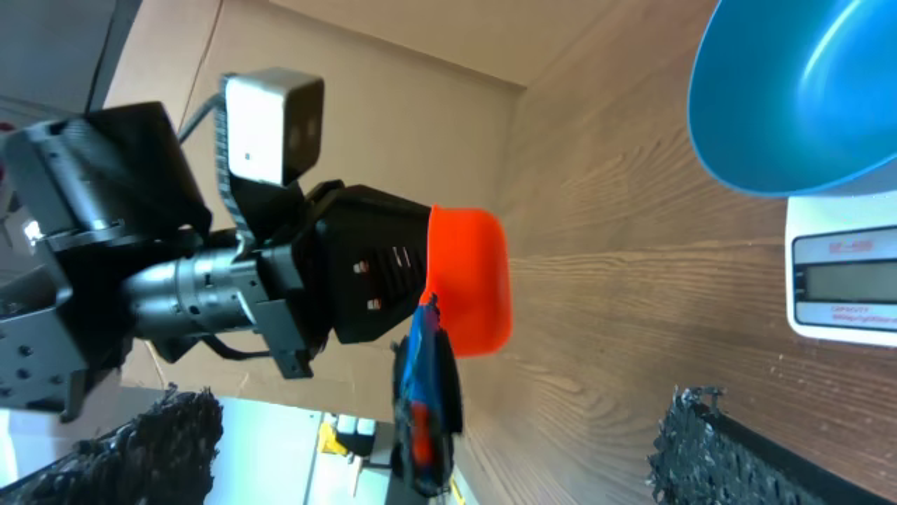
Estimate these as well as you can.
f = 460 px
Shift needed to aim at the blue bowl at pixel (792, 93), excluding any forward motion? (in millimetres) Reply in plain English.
218 mm to the right and 43 mm up, roughly.
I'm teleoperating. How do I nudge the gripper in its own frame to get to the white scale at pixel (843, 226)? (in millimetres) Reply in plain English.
Measured from the fingertips in the tool frame, the white scale at pixel (843, 226) lies 231 mm to the right, 25 mm down and 176 mm forward.
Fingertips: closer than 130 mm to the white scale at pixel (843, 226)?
no
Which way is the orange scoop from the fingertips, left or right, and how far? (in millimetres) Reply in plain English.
That's 8 mm to the right.
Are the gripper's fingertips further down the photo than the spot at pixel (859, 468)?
No.
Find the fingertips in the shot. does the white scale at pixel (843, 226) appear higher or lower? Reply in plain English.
In the shot, the white scale at pixel (843, 226) appears higher than the fingertips.
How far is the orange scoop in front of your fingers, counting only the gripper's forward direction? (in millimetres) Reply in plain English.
I'd say 75 mm.
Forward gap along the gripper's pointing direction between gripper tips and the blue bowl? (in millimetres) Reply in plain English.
Estimated 230 mm.
